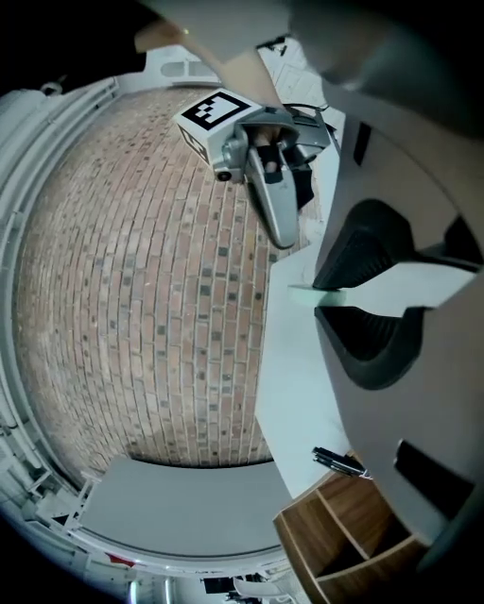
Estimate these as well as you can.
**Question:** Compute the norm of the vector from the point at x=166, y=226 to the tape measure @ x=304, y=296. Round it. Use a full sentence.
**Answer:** A straight line from the point at x=166, y=226 to the tape measure @ x=304, y=296 would be 68 cm long.

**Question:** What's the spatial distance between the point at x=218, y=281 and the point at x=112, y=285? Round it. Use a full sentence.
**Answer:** The distance of the point at x=218, y=281 from the point at x=112, y=285 is about 48 cm.

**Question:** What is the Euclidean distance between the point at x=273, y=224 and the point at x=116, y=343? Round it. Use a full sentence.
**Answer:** The Euclidean distance from the point at x=273, y=224 to the point at x=116, y=343 measures 75 cm.

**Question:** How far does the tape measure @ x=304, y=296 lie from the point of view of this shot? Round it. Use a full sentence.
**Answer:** From where the picture was taken, the tape measure @ x=304, y=296 is about 11 cm away.

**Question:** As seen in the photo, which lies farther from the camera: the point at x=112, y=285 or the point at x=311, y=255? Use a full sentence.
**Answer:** Between the point at x=112, y=285 and the point at x=311, y=255, the greater distance from the camera belongs to the point at x=112, y=285.

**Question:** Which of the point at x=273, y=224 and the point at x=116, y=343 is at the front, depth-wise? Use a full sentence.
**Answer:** Depth-wise, of the point at x=273, y=224 and the point at x=116, y=343, the nearer is the point at x=273, y=224.

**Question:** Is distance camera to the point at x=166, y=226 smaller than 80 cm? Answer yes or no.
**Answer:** Yes

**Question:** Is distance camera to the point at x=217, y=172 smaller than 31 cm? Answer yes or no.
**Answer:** Yes

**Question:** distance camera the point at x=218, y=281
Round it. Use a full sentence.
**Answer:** The photo places the point at x=218, y=281 at a depth of 61 cm.

